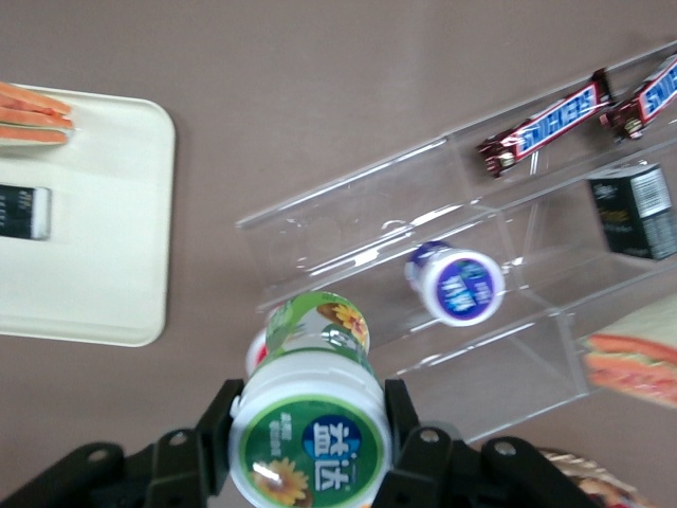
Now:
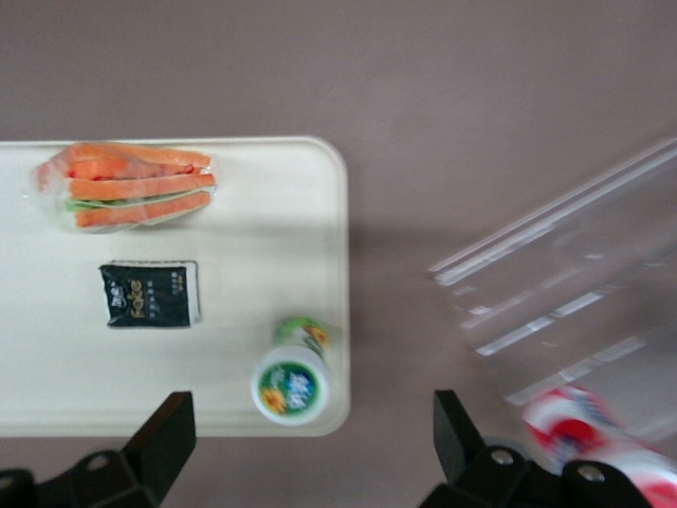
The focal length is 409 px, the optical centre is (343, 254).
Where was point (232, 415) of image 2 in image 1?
[66, 325]
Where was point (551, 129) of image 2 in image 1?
[340, 120]
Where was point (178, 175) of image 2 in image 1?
[34, 112]
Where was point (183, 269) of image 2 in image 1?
[32, 189]
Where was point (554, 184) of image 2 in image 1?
[341, 163]
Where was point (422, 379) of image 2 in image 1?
[228, 312]
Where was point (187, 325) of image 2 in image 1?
[29, 236]
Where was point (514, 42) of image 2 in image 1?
[314, 51]
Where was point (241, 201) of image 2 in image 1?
[93, 145]
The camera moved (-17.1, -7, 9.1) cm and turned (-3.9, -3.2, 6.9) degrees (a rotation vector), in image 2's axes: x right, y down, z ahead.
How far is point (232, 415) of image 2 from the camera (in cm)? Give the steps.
Same point in image 1: (66, 325)
Lens distortion: small
With the camera's turn undone = (66, 325) rotated by (3.9, 3.2, -6.9) degrees = (109, 325)
Parallax in x = 109 - 232 = -123 px
Pixels from centre = 109 - 343 = -234 px
Depth = (focal length * move right - pixels from centre * move ahead) / parallax = (409 * (-17.1) - (-234) * 9.1) / (-123) = (-6993.9 - (-2129.4)) / (-123) = -4864.5 / (-123) = 39.5 cm
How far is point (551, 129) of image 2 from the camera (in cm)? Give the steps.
Same point in image 1: (340, 120)
Lens distortion: small
With the camera's turn undone = (340, 120) rotated by (3.9, 3.2, -6.9) degrees = (345, 88)
Parallax in x = 345 - 551 = -206 px
Pixels from centre = 345 - 343 = 2 px
Depth = (focal length * move right - pixels from centre * move ahead) / parallax = (409 * (-17.1) - 2 * 9.1) / (-206) = (-6993.9 - 18.2) / (-206) = -7012.1 / (-206) = 34.0 cm
